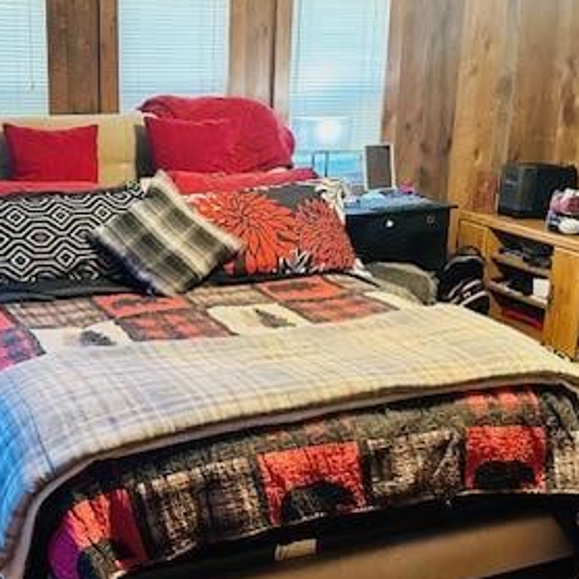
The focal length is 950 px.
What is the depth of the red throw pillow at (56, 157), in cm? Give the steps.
Edges: (6, 152), (98, 154)
Physical size ≈ 35.5 cm
Size in the image = √((98 - 6)² + (154 - 152)²) = 92 px
Distance from the camera = focal length × physical size / size in the image = 950 × 35.5 / 92 = 366.6 cm
